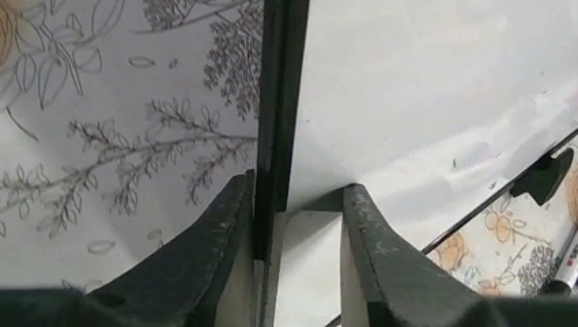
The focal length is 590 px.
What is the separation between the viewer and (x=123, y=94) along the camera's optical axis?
0.644ft

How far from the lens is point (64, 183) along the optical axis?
185 mm

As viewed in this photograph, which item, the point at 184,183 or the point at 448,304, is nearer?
the point at 448,304

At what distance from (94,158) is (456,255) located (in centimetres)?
17.1

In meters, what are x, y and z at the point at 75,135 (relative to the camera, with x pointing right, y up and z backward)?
(-0.068, 0.009, -0.188)

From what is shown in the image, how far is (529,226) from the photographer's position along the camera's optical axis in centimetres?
30.6

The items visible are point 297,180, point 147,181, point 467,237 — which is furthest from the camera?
point 467,237

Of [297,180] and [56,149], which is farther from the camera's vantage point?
[56,149]

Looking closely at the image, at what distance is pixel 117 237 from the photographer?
0.635ft

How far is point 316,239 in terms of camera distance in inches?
6.08

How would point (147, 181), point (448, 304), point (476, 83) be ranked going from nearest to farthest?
point (448, 304)
point (476, 83)
point (147, 181)

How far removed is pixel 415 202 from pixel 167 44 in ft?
0.332

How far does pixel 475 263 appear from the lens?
282mm

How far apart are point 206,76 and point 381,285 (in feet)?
0.476

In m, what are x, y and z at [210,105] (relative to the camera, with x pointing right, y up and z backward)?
(-0.028, 0.021, -0.213)

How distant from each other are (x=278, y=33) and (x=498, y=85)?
0.337 feet

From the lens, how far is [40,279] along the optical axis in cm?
18.1

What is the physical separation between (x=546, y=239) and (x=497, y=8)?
0.205 meters

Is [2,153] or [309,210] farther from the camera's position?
[2,153]

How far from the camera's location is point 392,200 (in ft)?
0.577

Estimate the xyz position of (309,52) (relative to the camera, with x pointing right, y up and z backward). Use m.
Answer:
(0.004, 0.020, -0.104)

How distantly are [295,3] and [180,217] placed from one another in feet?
0.412

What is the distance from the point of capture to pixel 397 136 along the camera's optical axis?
0.150 metres
